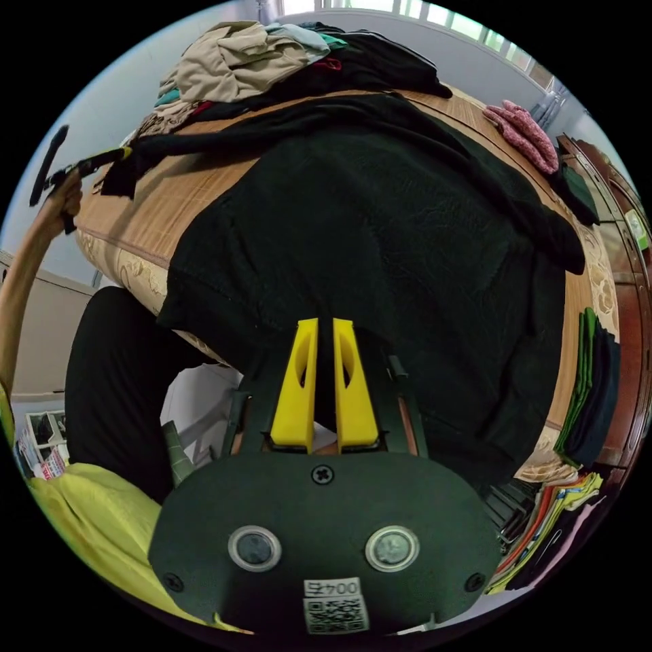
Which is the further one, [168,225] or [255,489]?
[168,225]

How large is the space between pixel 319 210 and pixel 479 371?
298 mm

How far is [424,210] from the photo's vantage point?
223 mm

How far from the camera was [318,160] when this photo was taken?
0.732 feet

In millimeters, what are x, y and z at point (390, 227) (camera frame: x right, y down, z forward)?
(88, -136, 221)

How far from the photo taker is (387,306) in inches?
8.32

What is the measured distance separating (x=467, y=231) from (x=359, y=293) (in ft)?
0.703

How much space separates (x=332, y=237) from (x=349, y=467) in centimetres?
22.9

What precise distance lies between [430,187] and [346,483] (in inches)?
14.55

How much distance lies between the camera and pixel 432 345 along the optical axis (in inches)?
8.24

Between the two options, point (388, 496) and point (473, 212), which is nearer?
point (388, 496)

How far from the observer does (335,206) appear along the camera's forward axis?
22.1 cm

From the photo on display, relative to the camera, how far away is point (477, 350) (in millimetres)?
201

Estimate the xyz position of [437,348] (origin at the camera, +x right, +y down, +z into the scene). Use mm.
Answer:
(140, 22, 208)

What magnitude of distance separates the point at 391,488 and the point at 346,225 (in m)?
0.252

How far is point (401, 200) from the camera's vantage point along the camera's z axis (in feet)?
0.738

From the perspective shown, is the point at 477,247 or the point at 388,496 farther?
the point at 477,247

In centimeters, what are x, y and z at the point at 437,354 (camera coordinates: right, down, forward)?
(13.7, 2.9, 20.4)

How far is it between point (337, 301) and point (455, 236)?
20.7cm

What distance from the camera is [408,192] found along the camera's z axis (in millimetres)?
225

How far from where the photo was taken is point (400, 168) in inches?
9.19
